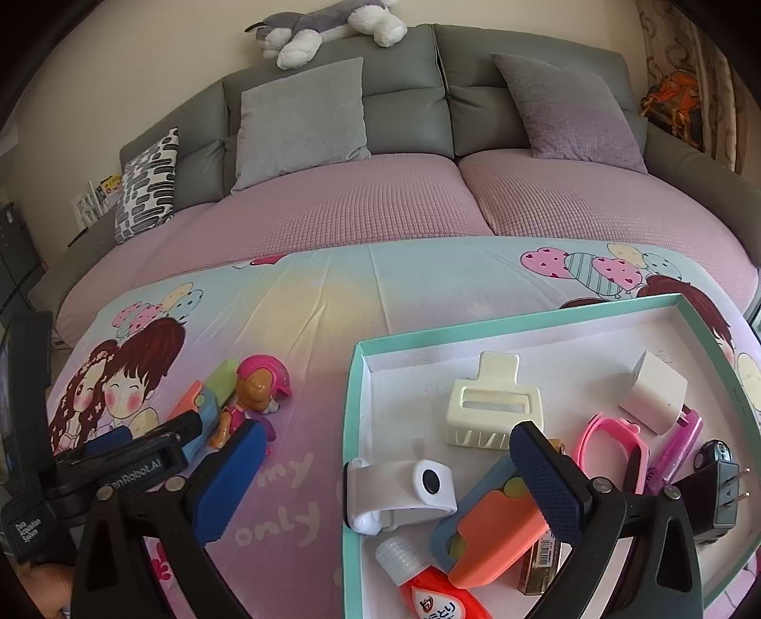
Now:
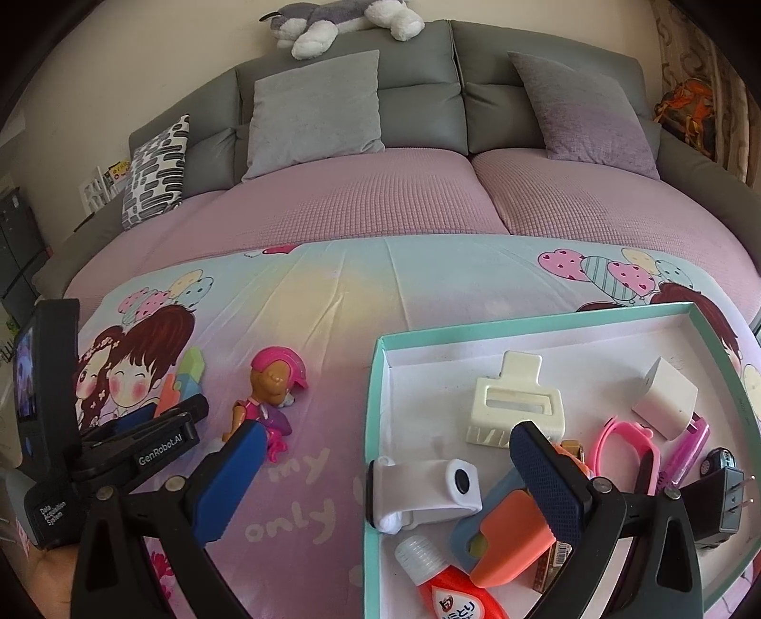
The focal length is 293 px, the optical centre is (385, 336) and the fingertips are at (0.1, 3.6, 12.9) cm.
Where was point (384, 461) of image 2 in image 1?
[358, 463]
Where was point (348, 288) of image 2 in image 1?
[331, 296]
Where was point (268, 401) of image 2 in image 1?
[252, 408]
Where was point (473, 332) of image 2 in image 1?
[452, 334]
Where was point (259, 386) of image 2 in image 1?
[243, 394]
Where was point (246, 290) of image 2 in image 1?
[234, 301]
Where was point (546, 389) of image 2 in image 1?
[525, 388]
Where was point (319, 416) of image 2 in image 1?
[303, 422]
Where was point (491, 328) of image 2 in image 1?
[470, 330]
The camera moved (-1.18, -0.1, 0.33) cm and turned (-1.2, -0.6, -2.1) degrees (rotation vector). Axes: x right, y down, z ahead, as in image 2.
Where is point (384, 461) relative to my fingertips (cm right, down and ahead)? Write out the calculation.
Match in image 1: (358, 463)
Lens distortion: too large to triangulate
Estimated depth ≈ 11.4 cm
Right of the camera ≈ -0.1 cm
Down from the camera ≈ 5.2 cm
Offset = (right, down, depth) − fingertips = (-0.1, 5.2, 11.4) − (0.1, 3.6, 12.9) = (-0.2, 1.6, -1.5) cm
Between the fingers? maybe
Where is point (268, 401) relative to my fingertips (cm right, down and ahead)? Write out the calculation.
Match in image 1: (252, 408)
Lens distortion: too large to triangulate
Estimated depth ≈ 17.5 cm
Right of the camera ≈ -7.6 cm
Down from the camera ≈ 4.2 cm
Offset = (right, down, depth) − fingertips = (-7.6, 4.2, 17.5) − (0.1, 3.6, 12.9) = (-7.7, 0.6, 4.6) cm
Between the fingers? no
